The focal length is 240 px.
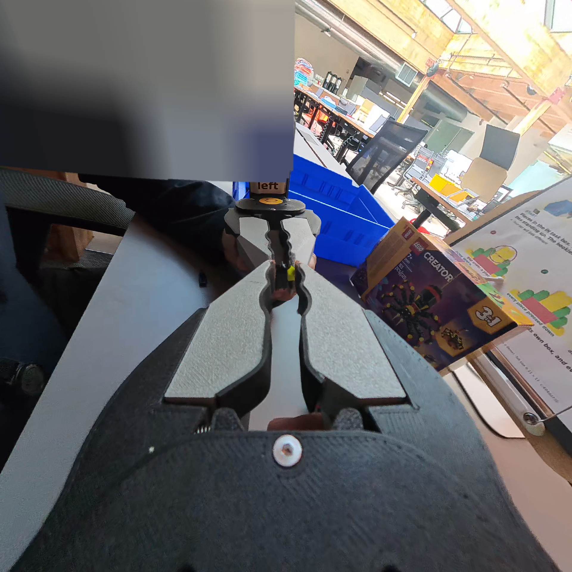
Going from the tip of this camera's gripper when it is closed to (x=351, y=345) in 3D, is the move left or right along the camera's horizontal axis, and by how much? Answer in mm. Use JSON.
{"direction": "right", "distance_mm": 22}

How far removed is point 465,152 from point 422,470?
654.9cm

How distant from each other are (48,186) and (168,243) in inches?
9.13

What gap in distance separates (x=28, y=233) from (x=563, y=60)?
314.08 inches

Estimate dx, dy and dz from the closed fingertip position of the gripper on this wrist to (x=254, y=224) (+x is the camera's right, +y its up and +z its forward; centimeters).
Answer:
(-2.7, 4.0, 5.9)

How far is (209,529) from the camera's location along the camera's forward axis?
4.0 centimetres

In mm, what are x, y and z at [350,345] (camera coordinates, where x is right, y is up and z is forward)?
(21, -20, 79)

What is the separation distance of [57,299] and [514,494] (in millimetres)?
627

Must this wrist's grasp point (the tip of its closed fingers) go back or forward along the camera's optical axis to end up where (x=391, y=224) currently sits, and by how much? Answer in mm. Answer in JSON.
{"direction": "forward", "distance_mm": 307}

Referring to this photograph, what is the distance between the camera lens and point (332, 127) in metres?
4.820

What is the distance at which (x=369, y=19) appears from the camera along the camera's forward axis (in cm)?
497.1

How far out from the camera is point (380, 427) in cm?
5.8

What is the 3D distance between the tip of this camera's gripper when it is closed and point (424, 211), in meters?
2.791

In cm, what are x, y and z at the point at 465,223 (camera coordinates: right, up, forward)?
(135.7, 47.4, 181.4)

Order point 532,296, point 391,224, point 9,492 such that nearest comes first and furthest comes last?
1. point 9,492
2. point 532,296
3. point 391,224

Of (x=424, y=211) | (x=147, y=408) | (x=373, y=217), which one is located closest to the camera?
(x=147, y=408)

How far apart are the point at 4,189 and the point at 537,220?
750mm

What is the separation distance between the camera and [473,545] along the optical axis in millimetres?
39

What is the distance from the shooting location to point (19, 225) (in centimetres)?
35.8

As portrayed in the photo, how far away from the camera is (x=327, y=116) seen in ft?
16.048

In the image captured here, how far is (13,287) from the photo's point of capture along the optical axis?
21.2 centimetres

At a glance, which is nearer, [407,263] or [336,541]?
[336,541]

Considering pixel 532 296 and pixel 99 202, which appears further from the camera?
pixel 99 202

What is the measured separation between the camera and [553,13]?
13.873 ft

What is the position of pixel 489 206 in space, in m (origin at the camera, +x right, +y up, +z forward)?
(1.585, 0.616, 1.868)

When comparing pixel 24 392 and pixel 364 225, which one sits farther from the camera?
pixel 364 225

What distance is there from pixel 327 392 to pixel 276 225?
0.651 ft
